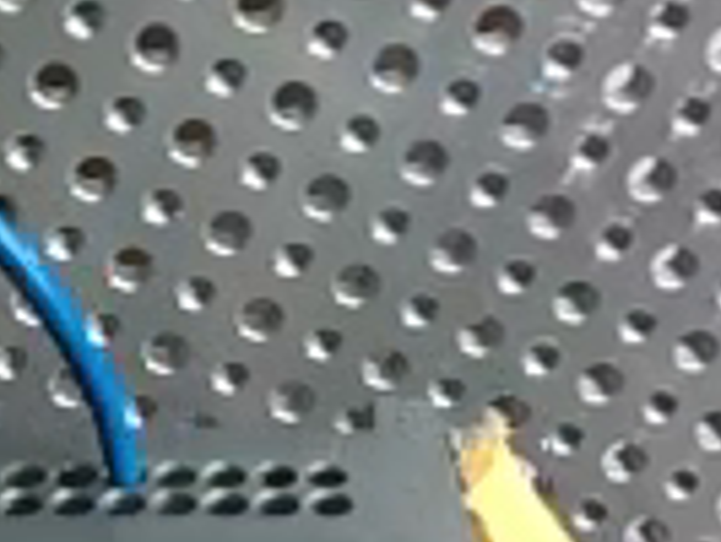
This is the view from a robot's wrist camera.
camera depth of pixel 707,365 (centimeters):
35
depth to pixel 62,56 (centimeters):
29
sensor-to-pixel 506,284 distance (centimeters):
33
camera depth of pixel 588,414 (centimeters):
35
